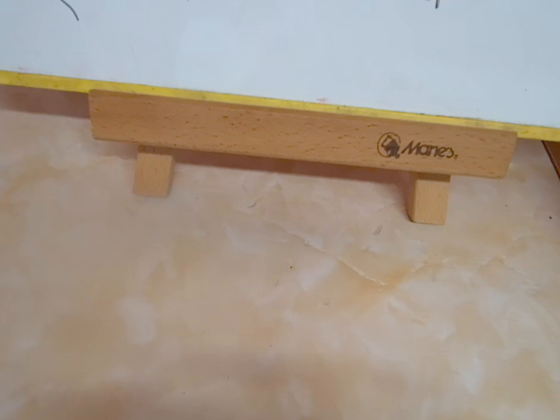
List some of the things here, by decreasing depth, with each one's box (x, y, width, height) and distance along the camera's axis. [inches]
1. wooden block: [407, 173, 43, 52]; 8.6 in
2. wooden block: [133, 147, 41, 51]; 8.5 in
3. wooden block: [89, 90, 428, 88]; 7.0 in

